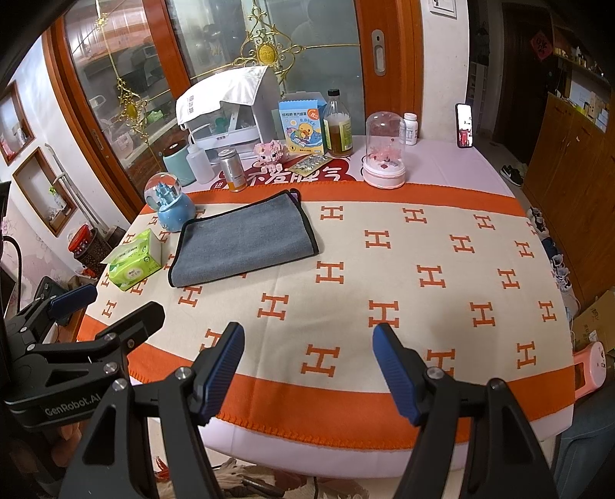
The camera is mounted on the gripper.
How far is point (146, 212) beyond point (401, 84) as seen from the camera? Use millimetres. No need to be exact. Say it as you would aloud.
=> ninety-five millimetres
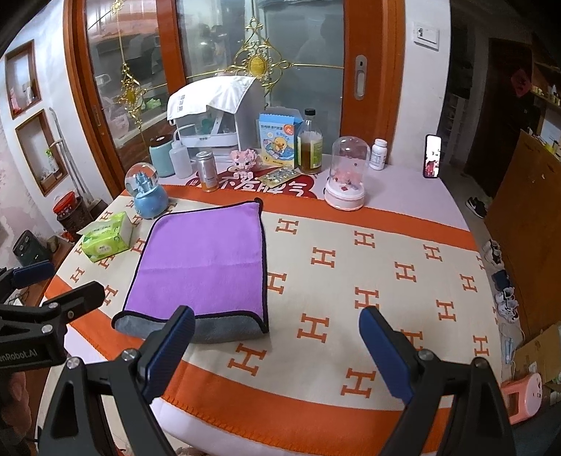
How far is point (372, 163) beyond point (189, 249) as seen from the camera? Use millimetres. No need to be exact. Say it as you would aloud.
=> two hundred thirty-seven millimetres
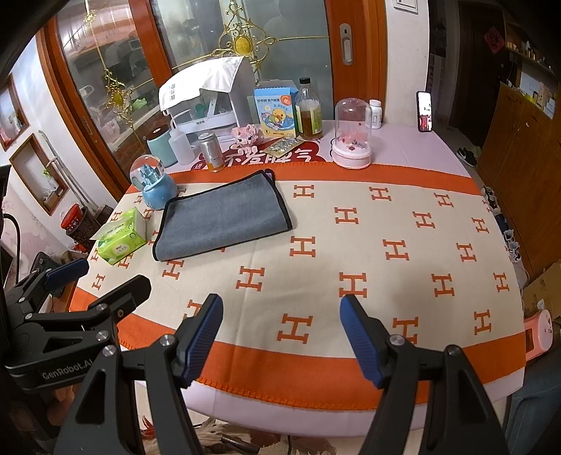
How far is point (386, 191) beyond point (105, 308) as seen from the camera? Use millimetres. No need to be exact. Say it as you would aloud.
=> three hundred sixty-one millimetres
